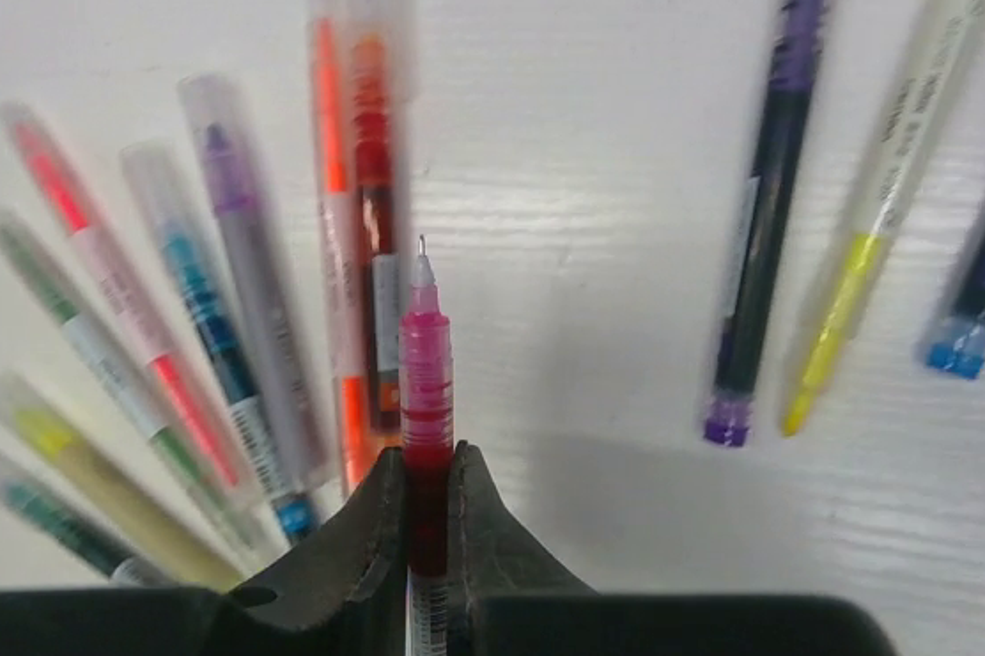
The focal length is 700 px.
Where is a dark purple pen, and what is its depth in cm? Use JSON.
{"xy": [766, 176], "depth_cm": 14.6}
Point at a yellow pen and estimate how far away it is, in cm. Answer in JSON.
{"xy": [881, 192], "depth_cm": 13.9}
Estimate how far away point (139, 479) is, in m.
0.23
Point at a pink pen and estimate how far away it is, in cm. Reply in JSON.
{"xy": [424, 360], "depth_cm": 13.9}
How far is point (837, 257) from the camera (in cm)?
14.7
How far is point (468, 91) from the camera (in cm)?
17.3
